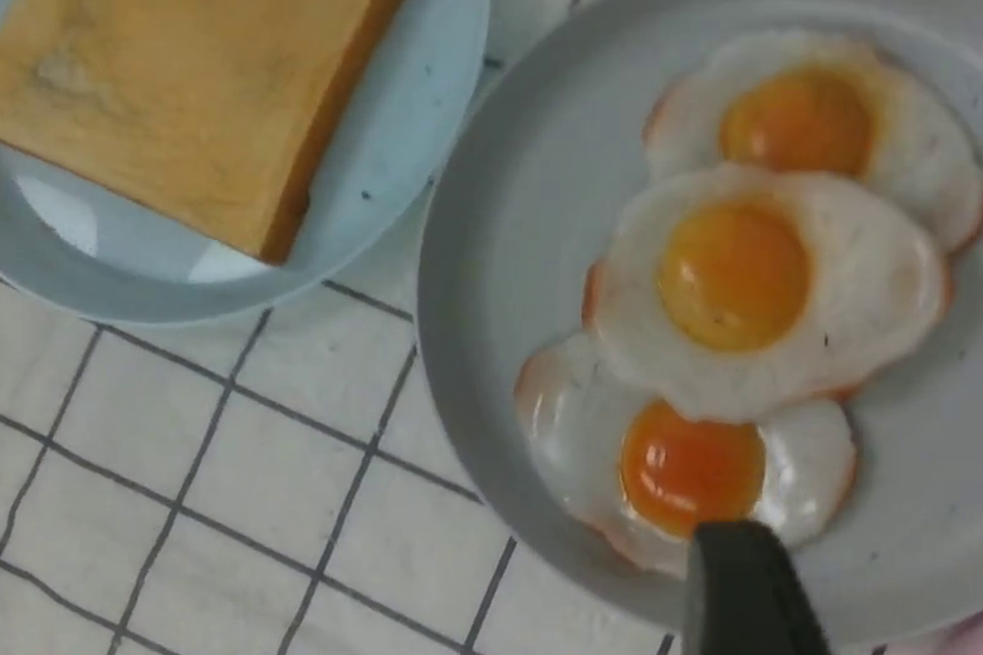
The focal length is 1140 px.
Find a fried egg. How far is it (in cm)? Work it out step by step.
Position in the image: (793, 104)
Opposite edges: (669, 87), (978, 164)
Size in pixels = sqrt((978 - 669)**2 + (164 - 87)**2) = 318 px
Physical size ~ 8.1 cm
Distance = focal length * physical size / size in pixels = 1140 * 8.1 / 318 = 29.0 cm
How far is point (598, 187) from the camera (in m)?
0.317
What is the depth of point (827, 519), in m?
0.284
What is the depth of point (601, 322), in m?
0.294
